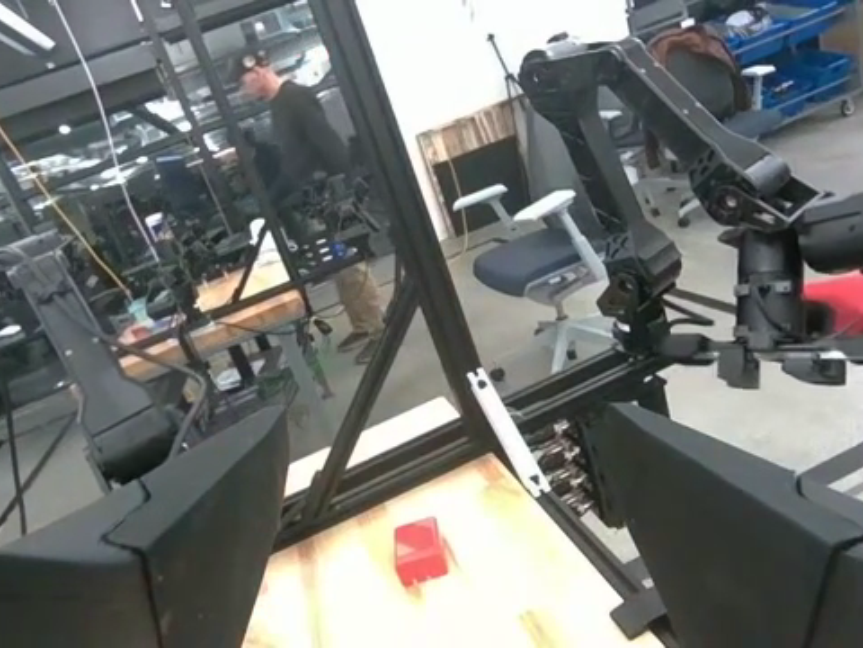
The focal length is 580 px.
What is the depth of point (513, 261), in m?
2.372
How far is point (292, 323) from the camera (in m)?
1.924
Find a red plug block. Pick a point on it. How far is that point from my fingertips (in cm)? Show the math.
Where the fingertips would meet: pixel (455, 431), depth: about 11.0 cm
Red plug block: pixel (419, 542), depth: about 56.5 cm
Forward = object depth - fingertip depth = 56.5 - 11.0 = 45.5 cm
Right of the fingertips: about 0.8 cm
Down from the fingertips: about 18.7 cm
Straight-line distance = sqrt(forward^2 + right^2 + down^2) = sqrt(45.5^2 + 0.8^2 + 18.7^2) = 49.2 cm
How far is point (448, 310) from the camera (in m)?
0.646
